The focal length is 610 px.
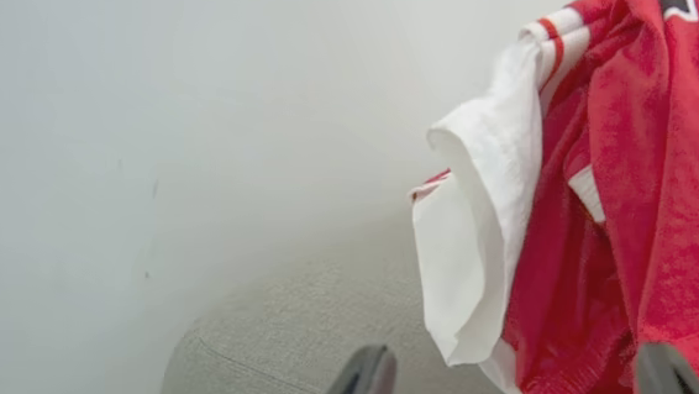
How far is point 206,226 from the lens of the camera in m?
0.80

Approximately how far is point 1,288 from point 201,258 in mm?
219

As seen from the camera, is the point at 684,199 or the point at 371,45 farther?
the point at 371,45

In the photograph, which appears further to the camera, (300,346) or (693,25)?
(300,346)

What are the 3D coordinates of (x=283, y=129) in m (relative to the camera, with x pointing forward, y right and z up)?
(0.864, -0.080, 0.086)

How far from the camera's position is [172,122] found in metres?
0.74

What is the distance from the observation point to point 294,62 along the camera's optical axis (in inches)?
33.77

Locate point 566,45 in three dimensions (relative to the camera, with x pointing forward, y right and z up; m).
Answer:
(0.214, 0.076, 0.054)

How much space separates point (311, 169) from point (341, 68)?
14.9 cm

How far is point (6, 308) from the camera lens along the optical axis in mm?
642

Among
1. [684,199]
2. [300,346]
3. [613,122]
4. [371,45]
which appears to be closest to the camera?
[684,199]

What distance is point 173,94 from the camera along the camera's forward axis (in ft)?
2.42

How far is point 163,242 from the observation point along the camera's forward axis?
2.486 ft

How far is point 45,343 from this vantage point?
2.211 ft

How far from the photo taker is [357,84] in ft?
3.13

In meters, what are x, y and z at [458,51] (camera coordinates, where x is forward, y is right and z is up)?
(1.139, 0.200, 0.263)

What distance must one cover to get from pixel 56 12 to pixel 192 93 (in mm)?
151

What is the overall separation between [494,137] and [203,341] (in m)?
0.40

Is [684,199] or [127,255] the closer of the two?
[684,199]

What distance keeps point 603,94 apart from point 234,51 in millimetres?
637

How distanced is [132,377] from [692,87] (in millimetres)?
721

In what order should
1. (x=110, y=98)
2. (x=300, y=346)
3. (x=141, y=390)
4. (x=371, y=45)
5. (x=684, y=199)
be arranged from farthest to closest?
1. (x=371, y=45)
2. (x=141, y=390)
3. (x=110, y=98)
4. (x=300, y=346)
5. (x=684, y=199)

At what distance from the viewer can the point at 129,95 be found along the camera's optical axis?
2.304 ft
